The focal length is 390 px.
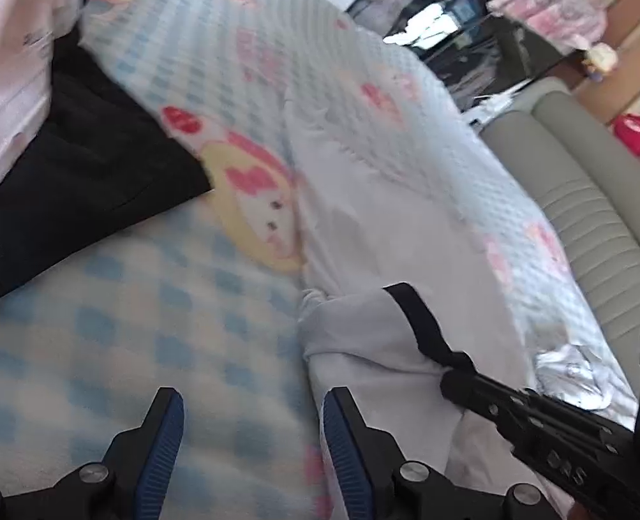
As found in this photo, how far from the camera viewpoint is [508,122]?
1.369m

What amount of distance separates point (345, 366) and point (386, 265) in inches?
5.74

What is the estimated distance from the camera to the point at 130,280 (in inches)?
5.50

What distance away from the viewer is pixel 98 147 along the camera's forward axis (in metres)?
0.157

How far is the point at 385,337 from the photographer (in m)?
0.181

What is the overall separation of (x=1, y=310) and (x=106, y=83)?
0.586 ft

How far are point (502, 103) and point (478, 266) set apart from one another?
1.197 m

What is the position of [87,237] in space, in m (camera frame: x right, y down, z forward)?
(-0.089, -0.010, 0.132)

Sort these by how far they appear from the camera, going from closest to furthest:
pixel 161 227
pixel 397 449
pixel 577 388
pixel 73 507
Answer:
pixel 73 507, pixel 397 449, pixel 161 227, pixel 577 388

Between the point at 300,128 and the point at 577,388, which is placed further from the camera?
the point at 577,388

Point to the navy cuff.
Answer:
(426,330)

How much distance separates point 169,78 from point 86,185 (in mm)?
177

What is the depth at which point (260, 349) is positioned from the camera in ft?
0.553

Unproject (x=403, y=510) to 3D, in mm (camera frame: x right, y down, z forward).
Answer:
(19, 50, 68)

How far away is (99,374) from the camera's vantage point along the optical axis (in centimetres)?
10.7

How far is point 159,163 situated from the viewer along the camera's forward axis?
0.603 feet

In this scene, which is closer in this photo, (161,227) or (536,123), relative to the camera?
(161,227)

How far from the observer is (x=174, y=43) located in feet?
1.075
